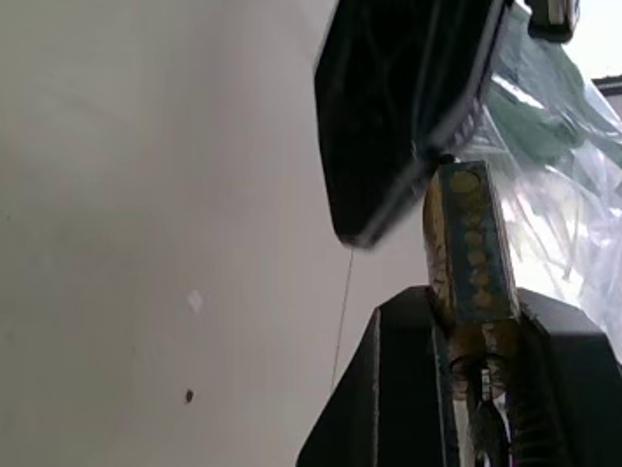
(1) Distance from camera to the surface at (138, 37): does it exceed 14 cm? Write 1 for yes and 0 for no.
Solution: 1
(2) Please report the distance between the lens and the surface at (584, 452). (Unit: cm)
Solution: I'd say 6.1 cm.
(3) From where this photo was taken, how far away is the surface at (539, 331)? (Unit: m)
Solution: It's about 0.077 m away.
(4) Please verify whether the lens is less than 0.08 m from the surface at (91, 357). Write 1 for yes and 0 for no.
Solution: 0
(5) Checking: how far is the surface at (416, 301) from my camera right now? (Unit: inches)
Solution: 3.5 in, roughly.
